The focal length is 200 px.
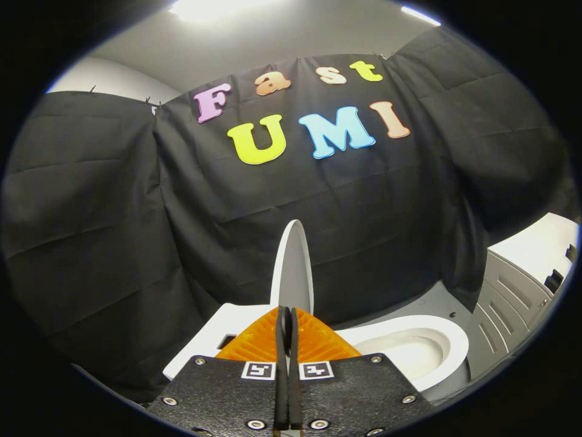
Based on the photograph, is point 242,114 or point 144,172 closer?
point 144,172

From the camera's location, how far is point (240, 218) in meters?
0.978

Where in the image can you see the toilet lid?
(292, 267)

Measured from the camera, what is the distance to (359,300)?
99.1 cm

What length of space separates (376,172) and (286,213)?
1.758 feet

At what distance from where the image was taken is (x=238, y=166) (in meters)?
0.982

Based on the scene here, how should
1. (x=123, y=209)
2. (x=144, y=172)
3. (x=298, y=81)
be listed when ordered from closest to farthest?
(x=123, y=209) → (x=144, y=172) → (x=298, y=81)

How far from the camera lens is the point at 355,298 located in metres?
0.990

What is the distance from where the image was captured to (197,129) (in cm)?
98.4

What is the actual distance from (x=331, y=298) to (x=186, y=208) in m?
0.969

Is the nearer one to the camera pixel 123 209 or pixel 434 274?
pixel 123 209

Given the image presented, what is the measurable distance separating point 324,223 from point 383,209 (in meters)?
0.332

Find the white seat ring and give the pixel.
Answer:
(447, 340)

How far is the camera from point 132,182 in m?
0.767

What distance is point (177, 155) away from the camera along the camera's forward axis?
95.9 cm

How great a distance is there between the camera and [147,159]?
2.950 feet

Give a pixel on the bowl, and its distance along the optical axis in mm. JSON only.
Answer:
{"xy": [407, 352], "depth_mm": 327}

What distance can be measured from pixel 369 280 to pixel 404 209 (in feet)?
1.592

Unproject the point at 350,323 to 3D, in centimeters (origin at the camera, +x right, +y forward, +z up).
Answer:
(35.7, 99.2, -71.6)

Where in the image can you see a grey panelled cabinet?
(510, 309)

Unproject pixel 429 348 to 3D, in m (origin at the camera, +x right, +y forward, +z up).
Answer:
(0.359, 0.303, -0.379)
